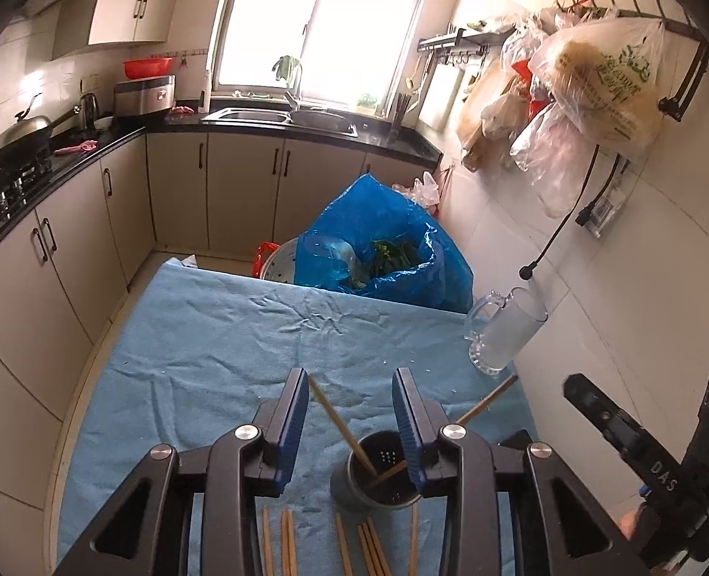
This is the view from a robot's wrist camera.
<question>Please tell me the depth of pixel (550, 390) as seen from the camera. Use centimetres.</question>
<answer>Around 51.7 centimetres</answer>
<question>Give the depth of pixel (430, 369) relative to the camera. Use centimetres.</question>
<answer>Around 46.4 centimetres</answer>
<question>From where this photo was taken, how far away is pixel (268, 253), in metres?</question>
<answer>Around 0.877 metres</answer>
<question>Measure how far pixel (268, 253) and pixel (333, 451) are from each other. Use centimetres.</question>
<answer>Around 67.7 centimetres</answer>
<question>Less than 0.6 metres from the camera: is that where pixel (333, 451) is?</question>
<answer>Yes</answer>
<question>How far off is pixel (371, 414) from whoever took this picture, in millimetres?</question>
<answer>Around 378 millimetres</answer>
